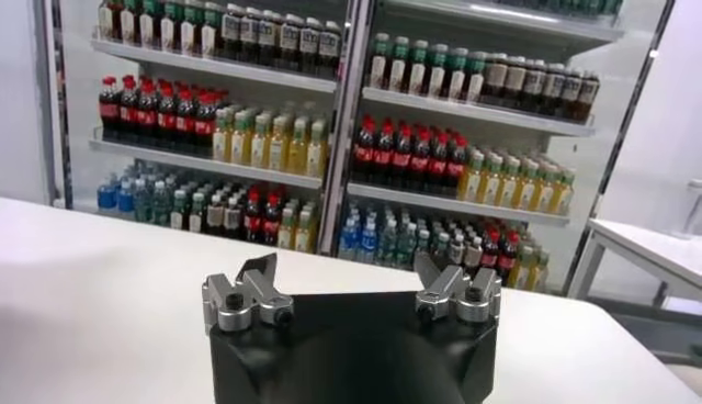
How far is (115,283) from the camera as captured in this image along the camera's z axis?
1.475ft

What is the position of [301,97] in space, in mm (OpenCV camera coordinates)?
(-239, -483, 1611)

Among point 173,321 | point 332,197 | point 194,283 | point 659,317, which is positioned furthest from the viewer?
point 659,317

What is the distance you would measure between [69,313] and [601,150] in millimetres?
1606

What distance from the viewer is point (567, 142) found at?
5.011ft

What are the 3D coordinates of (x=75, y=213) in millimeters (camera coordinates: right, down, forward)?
(-474, 12, 610)

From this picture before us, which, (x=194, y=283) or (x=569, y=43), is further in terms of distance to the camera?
(x=569, y=43)

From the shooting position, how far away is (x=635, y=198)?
200.7 centimetres

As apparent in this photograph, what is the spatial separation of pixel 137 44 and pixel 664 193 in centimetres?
264.1

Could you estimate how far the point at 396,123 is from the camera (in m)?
1.576

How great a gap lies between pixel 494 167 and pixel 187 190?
1209 mm

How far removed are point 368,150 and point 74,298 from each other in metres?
1.064

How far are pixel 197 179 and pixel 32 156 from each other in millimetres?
1173

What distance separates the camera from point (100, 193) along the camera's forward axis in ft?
4.567

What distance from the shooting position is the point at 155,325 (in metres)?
0.396

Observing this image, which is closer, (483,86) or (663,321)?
(483,86)

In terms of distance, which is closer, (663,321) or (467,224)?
(467,224)

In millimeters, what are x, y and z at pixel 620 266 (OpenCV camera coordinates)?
(1593, 359, 2166)

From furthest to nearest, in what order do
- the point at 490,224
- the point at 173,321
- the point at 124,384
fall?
the point at 490,224 → the point at 173,321 → the point at 124,384

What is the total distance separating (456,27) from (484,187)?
2.159 ft

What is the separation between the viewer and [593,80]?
1.300m

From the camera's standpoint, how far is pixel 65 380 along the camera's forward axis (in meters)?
0.314

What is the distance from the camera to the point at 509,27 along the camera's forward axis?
133.6 centimetres
